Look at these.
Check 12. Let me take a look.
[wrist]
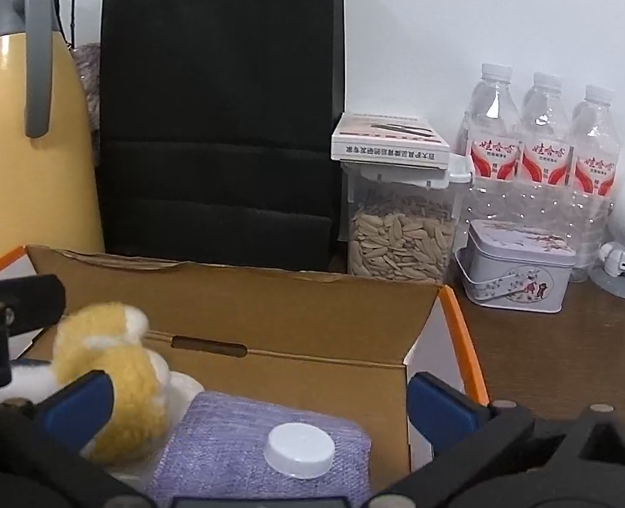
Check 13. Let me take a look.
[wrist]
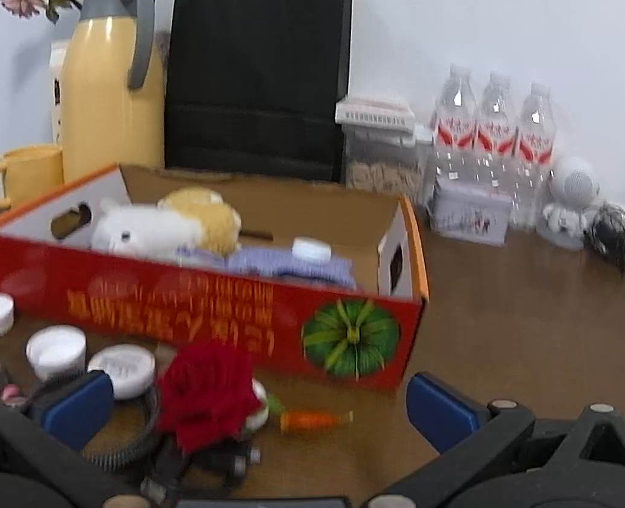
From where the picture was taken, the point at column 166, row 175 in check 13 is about 48 cm away.
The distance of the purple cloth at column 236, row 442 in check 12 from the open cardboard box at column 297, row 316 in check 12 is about 13 cm.
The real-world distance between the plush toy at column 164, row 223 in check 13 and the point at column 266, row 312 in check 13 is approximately 12 cm.
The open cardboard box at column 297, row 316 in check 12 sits 31 cm from the camera.
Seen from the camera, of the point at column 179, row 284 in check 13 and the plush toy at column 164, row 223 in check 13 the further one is the plush toy at column 164, row 223 in check 13.
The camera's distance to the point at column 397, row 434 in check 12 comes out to 26 cm.
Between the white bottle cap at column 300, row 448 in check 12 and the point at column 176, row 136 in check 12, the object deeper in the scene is the point at column 176, row 136 in check 12.
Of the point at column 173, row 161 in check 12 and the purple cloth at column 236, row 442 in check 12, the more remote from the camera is the point at column 173, row 161 in check 12.
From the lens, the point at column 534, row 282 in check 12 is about 40 cm away.
